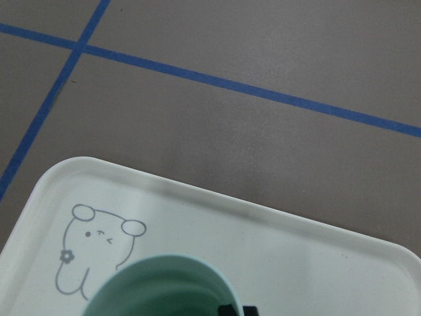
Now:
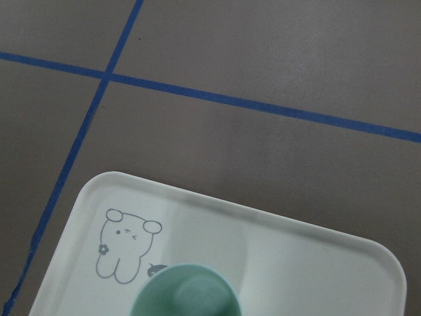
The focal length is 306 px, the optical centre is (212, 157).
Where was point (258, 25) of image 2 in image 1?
out of view
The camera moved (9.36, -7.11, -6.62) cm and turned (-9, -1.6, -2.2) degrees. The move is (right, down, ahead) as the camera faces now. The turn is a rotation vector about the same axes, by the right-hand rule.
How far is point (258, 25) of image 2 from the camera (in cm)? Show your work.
In image 1: out of view, so can't triangulate
Depth by eye ≈ 37.1 cm
